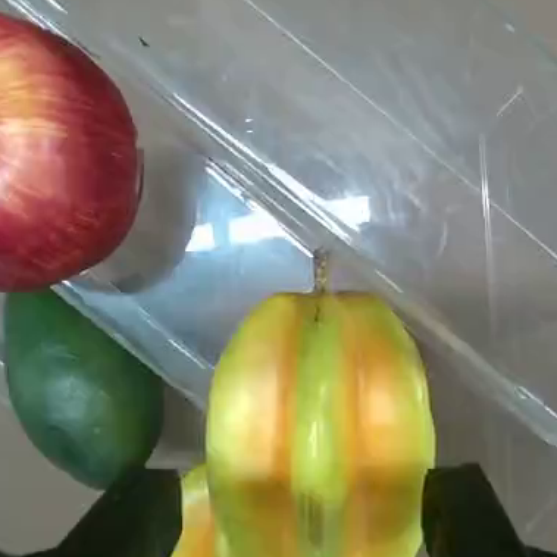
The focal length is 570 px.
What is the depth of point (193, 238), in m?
0.302
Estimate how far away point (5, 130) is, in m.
0.142
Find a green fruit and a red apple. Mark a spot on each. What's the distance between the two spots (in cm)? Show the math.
Green fruit: at (88, 406), depth ≈ 22.3 cm
Red apple: at (3, 159), depth ≈ 14.3 cm
Offset across the image ≈ 7.9 cm
Depth offset = 22.3 − 14.3 = 8.0 cm
Total distance = √(offset across the image² + depth offset²) = √(7.9² + 8.0²) = 11.2 cm
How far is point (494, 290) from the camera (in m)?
0.303
